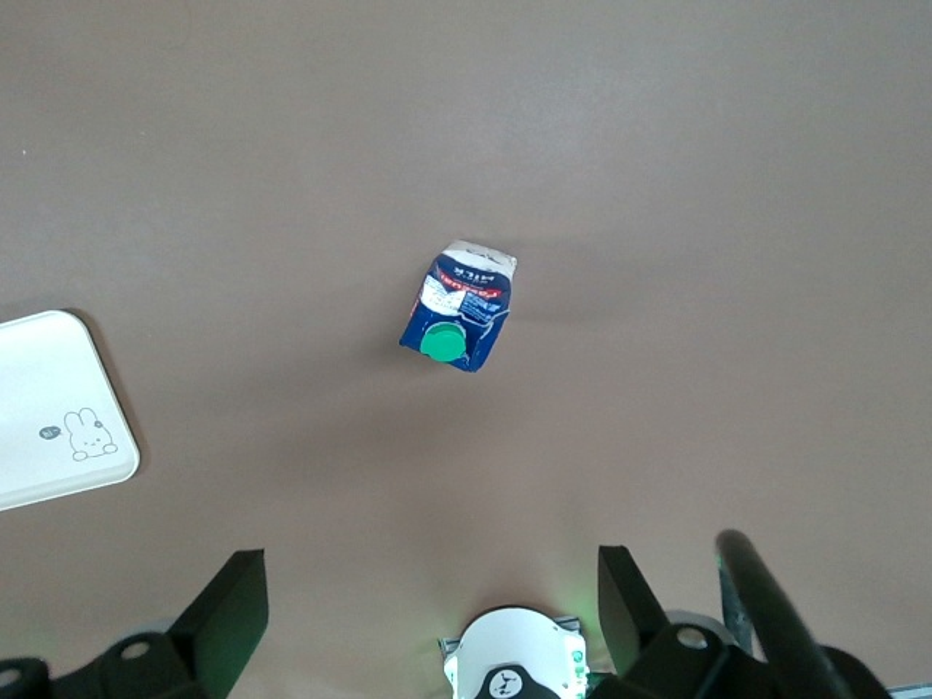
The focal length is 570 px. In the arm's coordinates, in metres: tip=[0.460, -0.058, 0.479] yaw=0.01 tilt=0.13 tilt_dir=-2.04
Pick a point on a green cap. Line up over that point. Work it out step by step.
Green cap: pixel (441, 342)
Where the gripper would land: (474, 340)
Offset right in the image: about -0.026 m
Offset up in the image: about 0.000 m
Image right, in the arm's axes = (cos(yaw), sin(yaw)) = (cos(0.01), sin(0.01)) = (1.000, 0.010)
Image up, in the arm's axes = (-sin(yaw), cos(yaw)) = (-0.010, 1.000)
Move = offset right * image right + offset up * image up = -0.026 * (1.000, 0.010) + 0.000 * (-0.010, 1.000) = (-0.026, 0.000) m
Goal = tip + move = (0.460, -0.058) + (-0.026, 0.000) = (0.434, -0.058) m
Distance to move = sqrt((-0.026)^2 + 0.000^2) = 0.026 m
Lined up already (within 0.02 m)? 0.026 >= 0.02, so no
